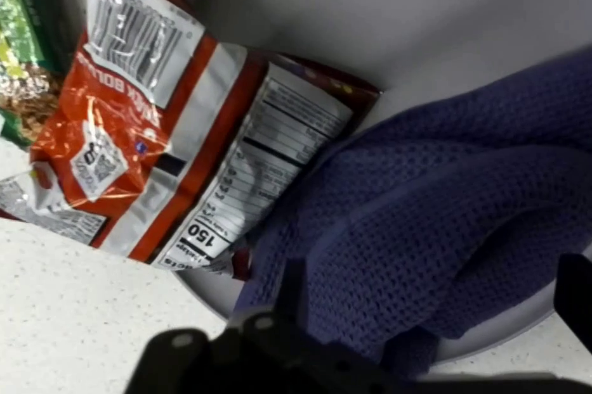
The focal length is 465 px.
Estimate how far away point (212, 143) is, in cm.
18.5
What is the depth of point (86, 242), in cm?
20.2
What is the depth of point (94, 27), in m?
0.165
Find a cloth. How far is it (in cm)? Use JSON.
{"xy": [417, 241], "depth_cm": 18.2}
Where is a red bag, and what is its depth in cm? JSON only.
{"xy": [175, 151], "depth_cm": 18.0}
